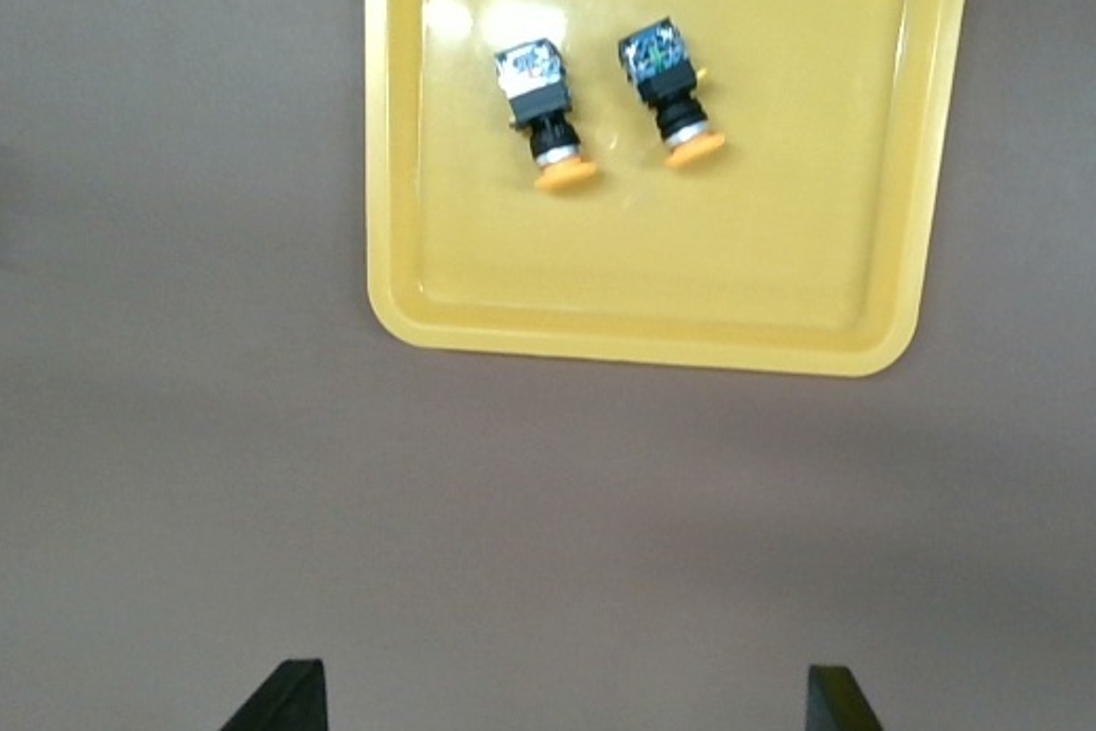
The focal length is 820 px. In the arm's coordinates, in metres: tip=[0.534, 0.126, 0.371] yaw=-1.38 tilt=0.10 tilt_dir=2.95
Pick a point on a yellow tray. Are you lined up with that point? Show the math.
Yellow tray: at (811, 235)
Spot straight below the gripper: (626, 361)
Error right in the image ≈ 0.117 m
Error up in the image ≈ 0.076 m
Image right, in the arm's axes = (cos(yaw), sin(yaw)) = (cos(-1.38), sin(-1.38)) = (0.190, -0.982)
Image up, in the arm's axes = (-sin(yaw), cos(yaw)) = (0.982, 0.190)
Move = error right × image right + error up × image up = 0.117 × (0.190, -0.982) + 0.076 × (0.982, 0.190) = (0.097, -0.100) m
Goal = tip + move = (0.534, 0.126) + (0.097, -0.100) = (0.631, 0.026) m
Distance to move = √(0.097² + (-0.100)²) = 0.139 m
Lined up (within 0.02 m)? 0.139 ≥ 0.02, so no
